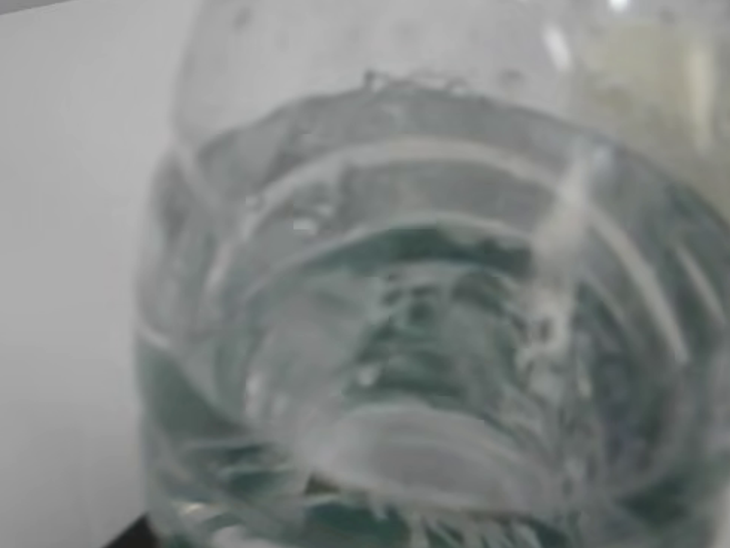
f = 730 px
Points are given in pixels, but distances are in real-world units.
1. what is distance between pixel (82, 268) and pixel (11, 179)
5.6 centimeters
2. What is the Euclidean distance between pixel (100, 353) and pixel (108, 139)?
11.9 centimeters
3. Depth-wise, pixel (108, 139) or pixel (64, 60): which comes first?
pixel (108, 139)
